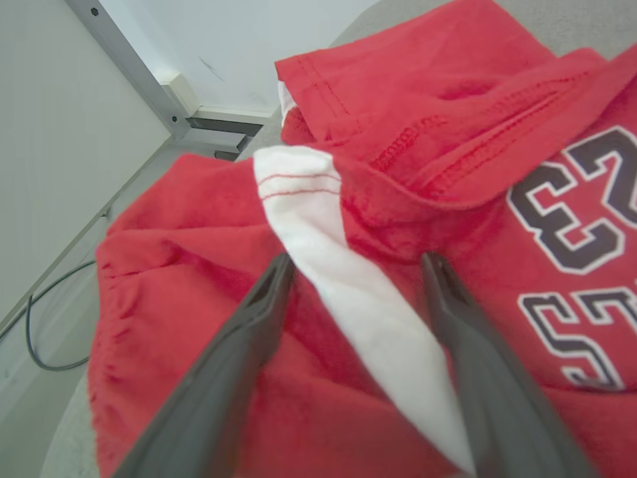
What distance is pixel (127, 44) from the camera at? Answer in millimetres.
620 millimetres

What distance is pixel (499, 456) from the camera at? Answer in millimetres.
57 millimetres

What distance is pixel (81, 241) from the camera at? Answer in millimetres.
716 millimetres

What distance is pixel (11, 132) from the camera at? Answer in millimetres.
538 millimetres

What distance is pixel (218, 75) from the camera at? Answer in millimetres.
674 millimetres

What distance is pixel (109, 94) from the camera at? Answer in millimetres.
632 millimetres

